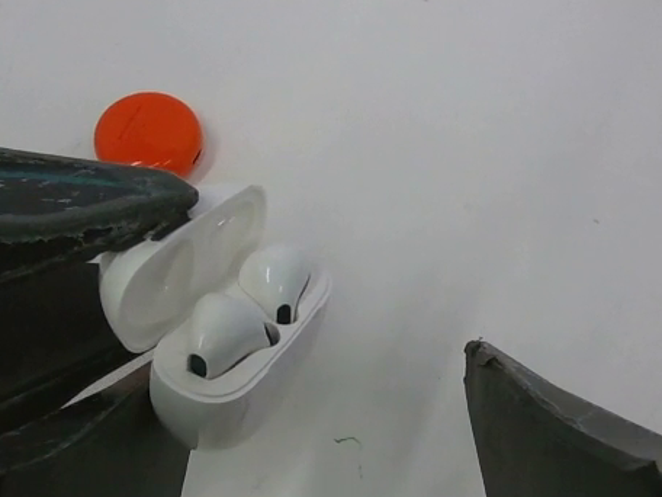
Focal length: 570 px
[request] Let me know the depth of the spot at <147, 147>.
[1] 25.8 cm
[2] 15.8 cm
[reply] [1]
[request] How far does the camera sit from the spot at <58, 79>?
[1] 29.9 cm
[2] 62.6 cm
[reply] [1]
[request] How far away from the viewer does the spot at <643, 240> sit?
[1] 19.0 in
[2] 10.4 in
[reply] [2]
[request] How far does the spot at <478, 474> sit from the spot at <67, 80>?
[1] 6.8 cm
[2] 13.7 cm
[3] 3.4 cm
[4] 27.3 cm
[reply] [4]
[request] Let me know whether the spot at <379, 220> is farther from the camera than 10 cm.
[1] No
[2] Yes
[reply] [2]
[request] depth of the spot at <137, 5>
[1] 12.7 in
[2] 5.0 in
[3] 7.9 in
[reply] [1]
